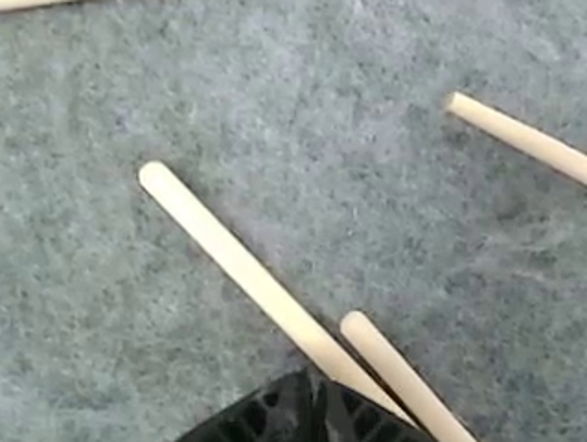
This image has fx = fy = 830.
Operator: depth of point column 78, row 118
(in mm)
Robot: 158 mm
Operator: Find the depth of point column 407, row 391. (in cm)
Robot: 15.6 cm
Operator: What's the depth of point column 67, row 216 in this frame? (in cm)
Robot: 15.3 cm
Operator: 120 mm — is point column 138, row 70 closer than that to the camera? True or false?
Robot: false
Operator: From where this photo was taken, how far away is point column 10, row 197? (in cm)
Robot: 15.1 cm
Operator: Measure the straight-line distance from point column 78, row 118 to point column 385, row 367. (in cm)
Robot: 7.3 cm
